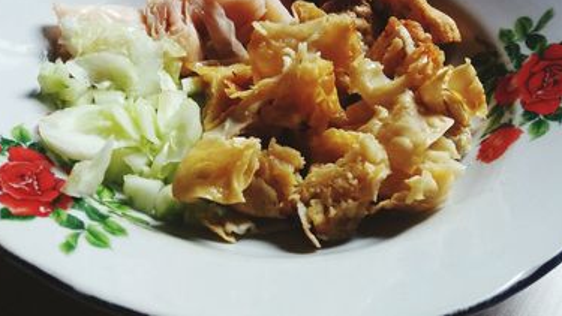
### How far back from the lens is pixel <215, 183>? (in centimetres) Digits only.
40.2

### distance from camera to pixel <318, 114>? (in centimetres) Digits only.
42.4

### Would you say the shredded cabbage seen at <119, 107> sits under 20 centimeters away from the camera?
No.

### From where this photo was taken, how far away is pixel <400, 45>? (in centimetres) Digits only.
44.4

